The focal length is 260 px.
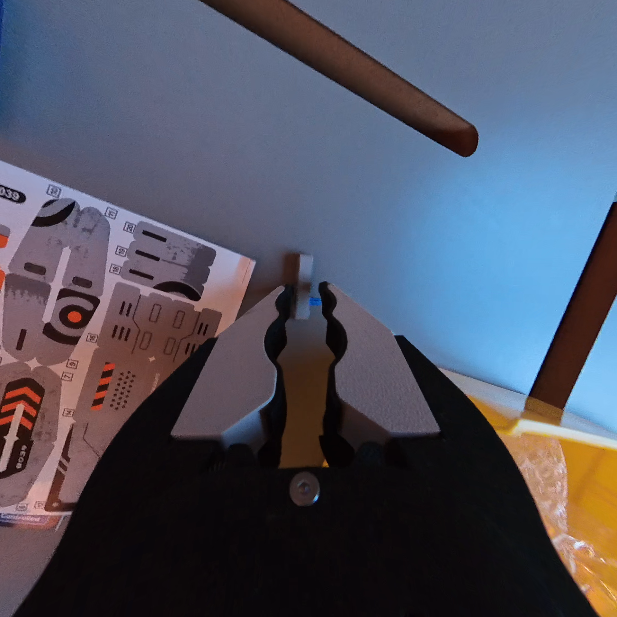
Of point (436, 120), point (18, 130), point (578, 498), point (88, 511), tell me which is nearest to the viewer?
point (88, 511)

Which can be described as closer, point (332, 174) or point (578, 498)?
point (332, 174)

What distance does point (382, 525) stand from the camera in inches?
1.78

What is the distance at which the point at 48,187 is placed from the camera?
11.4 cm

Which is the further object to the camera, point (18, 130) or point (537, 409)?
point (537, 409)

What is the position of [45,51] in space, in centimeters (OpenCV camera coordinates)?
(-10.7, -10.4, 10.5)

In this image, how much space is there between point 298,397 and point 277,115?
0.164 metres

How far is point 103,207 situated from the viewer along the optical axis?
0.121 meters

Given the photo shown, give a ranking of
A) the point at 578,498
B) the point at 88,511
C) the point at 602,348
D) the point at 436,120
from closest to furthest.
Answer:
the point at 88,511
the point at 436,120
the point at 578,498
the point at 602,348

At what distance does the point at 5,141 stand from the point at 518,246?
304 mm

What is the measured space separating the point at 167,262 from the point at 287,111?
100 millimetres

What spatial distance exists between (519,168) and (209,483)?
25.5 cm

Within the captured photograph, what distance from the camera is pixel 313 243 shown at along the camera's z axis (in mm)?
154

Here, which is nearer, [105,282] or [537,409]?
[105,282]

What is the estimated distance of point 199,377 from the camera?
3.11 inches

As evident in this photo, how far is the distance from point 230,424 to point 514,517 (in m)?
0.062

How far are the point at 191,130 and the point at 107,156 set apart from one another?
0.040 metres

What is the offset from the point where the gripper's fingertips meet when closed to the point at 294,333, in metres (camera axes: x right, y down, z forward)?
(-0.007, 0.029, 0.010)

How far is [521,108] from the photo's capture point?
17.5 cm

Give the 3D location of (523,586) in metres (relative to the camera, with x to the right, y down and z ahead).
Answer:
(0.032, 0.042, 0.039)

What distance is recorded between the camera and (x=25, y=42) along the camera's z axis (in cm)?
10.3

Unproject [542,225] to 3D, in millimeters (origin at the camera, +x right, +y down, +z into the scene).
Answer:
(183, -65, 203)

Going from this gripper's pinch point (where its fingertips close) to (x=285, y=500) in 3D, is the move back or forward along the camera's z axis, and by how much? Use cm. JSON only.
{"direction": "back", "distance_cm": 10.4}

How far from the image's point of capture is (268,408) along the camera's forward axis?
7.0 centimetres

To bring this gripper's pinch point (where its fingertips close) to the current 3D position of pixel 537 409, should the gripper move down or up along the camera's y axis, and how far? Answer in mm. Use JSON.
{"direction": "down", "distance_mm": 83}

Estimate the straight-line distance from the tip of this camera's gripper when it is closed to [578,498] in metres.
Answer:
0.258

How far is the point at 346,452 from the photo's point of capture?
6.93 inches
